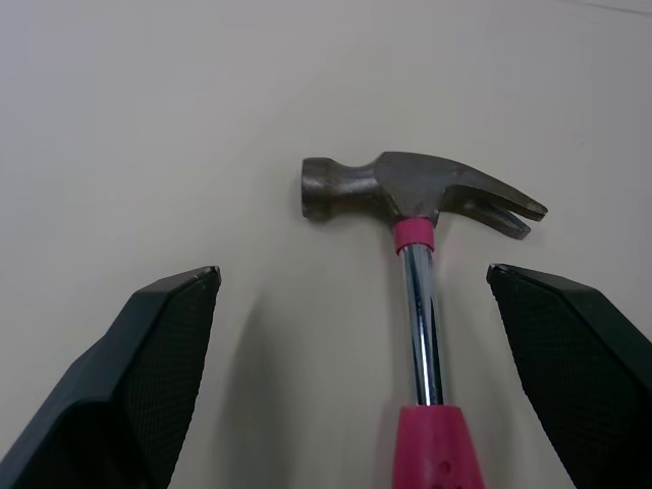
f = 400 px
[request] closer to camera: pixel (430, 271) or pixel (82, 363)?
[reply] pixel (82, 363)
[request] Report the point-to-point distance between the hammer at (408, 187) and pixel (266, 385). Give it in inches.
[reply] 2.9
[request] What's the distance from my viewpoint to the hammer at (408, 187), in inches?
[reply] 5.2
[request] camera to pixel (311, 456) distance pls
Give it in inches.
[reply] 4.2
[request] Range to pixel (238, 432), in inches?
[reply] 4.3
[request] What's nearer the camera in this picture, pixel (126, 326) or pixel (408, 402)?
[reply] pixel (126, 326)
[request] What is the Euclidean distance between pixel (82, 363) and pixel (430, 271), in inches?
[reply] 3.7
